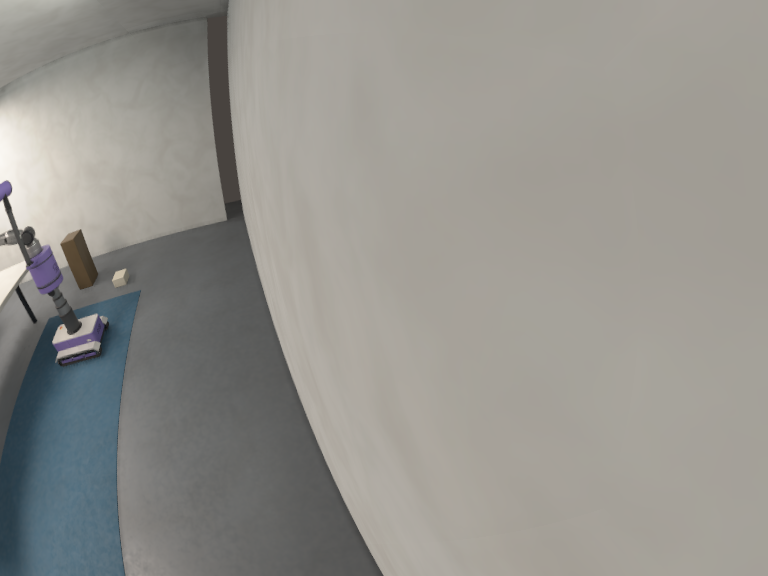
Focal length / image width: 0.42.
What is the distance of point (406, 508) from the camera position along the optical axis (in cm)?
42.5

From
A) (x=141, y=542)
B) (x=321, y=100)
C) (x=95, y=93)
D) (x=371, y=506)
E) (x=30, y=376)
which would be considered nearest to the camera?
(x=321, y=100)

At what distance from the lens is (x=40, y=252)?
1.65 m

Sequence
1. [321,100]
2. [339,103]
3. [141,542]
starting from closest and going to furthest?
[339,103] → [321,100] → [141,542]

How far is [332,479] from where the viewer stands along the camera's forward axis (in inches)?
66.25

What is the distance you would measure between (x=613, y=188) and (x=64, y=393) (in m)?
3.53

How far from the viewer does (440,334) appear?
222 millimetres

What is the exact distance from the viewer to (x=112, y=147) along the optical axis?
3140 millimetres

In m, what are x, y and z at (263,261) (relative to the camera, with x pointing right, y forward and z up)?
(-0.776, 1.998, 0.171)

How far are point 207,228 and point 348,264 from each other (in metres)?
4.91

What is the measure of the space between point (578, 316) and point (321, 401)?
974 mm

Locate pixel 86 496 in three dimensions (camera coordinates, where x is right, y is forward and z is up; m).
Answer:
(-1.999, 1.198, -1.401)

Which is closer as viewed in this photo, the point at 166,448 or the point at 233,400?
the point at 166,448

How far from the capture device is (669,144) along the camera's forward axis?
65mm

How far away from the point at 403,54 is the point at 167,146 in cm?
494.7

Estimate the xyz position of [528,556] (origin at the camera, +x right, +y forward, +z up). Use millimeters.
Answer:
(108, 167, -200)

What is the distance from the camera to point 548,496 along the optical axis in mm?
146

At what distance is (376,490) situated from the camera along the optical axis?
0.59 m

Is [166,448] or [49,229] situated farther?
[49,229]

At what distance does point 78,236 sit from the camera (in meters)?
2.83

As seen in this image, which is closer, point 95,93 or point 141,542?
point 141,542

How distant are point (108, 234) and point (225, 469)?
170.07 inches

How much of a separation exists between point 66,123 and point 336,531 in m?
5.60
